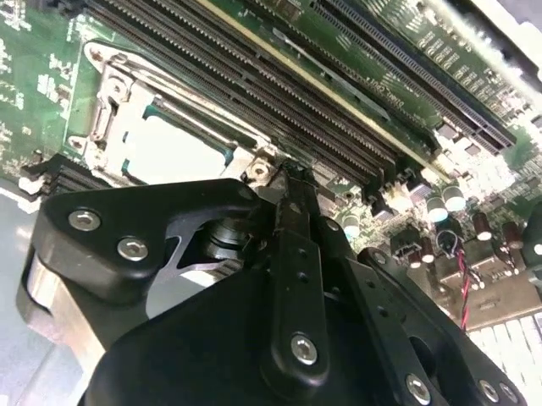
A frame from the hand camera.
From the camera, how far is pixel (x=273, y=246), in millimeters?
approx. 95 mm

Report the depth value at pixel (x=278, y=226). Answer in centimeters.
approx. 10.6 cm

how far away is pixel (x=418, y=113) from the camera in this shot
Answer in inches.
approx. 5.1 in

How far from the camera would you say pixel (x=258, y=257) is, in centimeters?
approx. 10.3 cm

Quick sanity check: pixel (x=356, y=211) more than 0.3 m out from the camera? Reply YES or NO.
NO

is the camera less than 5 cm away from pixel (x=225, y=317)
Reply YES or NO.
NO

